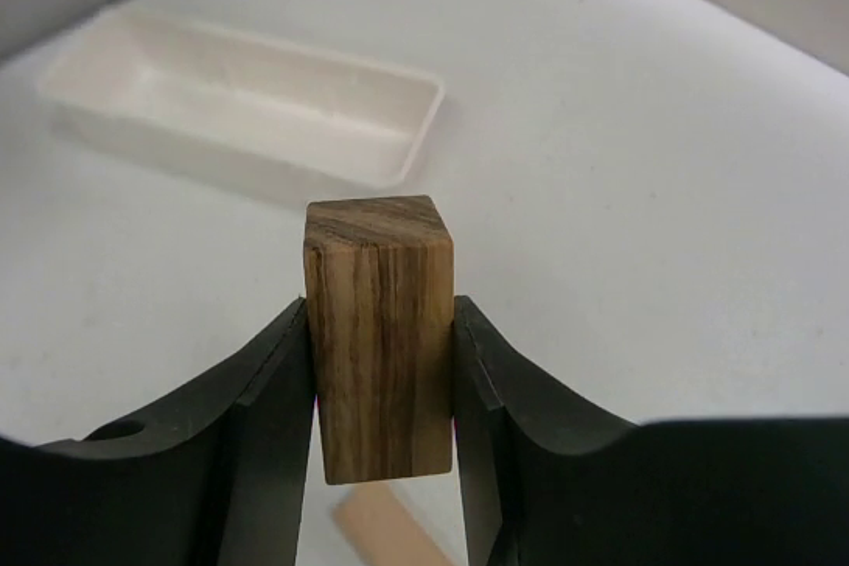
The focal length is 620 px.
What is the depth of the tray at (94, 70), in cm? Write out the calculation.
Actual span ≈ 10.9 cm
Opposite edges: (219, 185), (253, 35)
Span in pixels = √((253 − 219)² + (185 − 35)²) = 154 px
Depth = focal length × actual span ÷ span in pixels = 620 × 10.9 ÷ 154 = 43.9 cm
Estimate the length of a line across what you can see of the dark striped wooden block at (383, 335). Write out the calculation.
Actual span ≈ 6.5 cm
Opposite edges: (375, 199), (392, 477)
Span in pixels = √((392 − 375)² + (477 − 199)²) = 279 px
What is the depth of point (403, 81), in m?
0.412
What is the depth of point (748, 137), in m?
0.441
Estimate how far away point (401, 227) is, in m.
0.131
